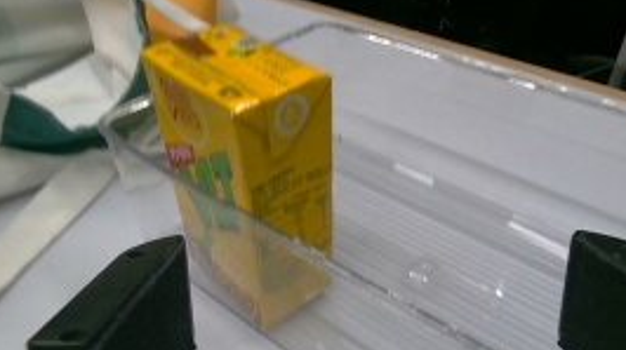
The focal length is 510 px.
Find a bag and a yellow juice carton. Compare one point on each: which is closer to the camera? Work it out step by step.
Bag: at (10, 113), depth ≈ 27.4 cm
Yellow juice carton: at (241, 97), depth ≈ 16.0 cm
Comparison: 16.0 < 27.4
Closer to the camera: yellow juice carton
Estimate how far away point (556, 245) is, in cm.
27.7
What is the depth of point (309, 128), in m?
0.179
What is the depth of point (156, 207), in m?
0.230
